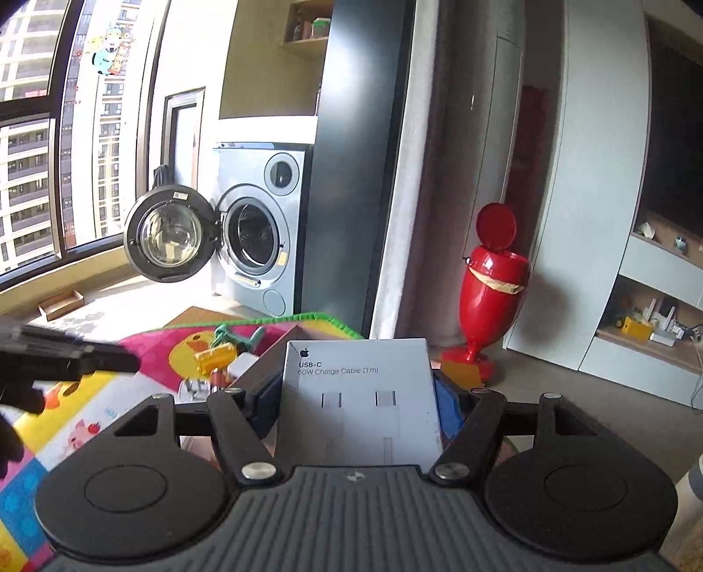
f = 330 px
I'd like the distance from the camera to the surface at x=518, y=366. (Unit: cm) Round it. Maybe 149 cm.
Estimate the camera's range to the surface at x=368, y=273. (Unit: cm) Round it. The surface at x=368, y=273 sits about 131 cm away.
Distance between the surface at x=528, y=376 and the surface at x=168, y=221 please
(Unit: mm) ~2002 mm
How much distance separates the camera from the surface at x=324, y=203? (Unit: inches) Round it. The camera is 51 in from the surface at x=324, y=203.
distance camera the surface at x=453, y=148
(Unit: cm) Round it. 122 cm.
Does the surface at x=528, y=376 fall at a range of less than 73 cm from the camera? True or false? false
